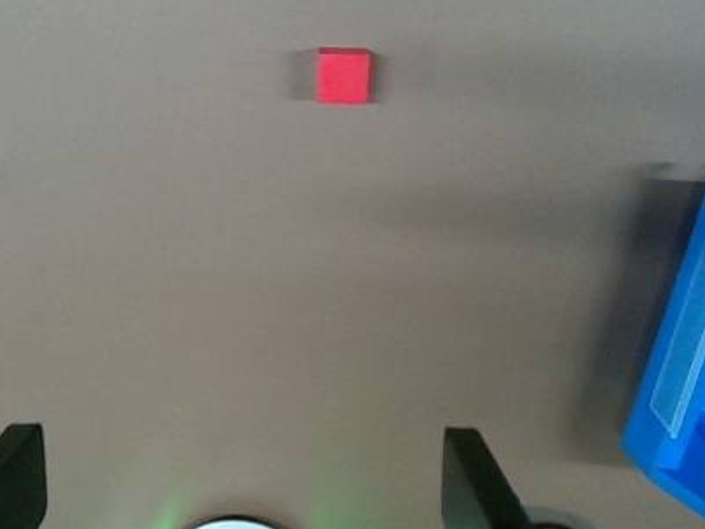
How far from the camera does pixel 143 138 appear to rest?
1.646ft

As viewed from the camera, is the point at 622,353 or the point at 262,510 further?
the point at 262,510

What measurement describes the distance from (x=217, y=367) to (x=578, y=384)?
0.31m

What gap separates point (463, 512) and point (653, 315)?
1.585 ft

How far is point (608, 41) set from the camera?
48.0 centimetres

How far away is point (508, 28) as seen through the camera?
1.558 feet

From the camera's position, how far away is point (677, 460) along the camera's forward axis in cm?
54.5

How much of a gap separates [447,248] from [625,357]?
7.04 inches

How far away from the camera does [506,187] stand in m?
0.52

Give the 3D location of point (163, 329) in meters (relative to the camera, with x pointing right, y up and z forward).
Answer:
(-0.162, -0.055, 0.571)

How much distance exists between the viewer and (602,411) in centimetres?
60.8

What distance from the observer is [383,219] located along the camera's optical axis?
53.2cm

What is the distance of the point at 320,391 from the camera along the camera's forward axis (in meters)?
0.60

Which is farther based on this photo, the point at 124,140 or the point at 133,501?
the point at 133,501

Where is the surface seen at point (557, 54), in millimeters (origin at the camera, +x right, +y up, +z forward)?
(144, 149, 483)

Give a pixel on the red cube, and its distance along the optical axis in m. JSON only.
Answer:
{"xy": [342, 75], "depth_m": 0.471}

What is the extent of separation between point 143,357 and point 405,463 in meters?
0.25

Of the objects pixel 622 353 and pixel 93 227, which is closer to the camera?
pixel 93 227
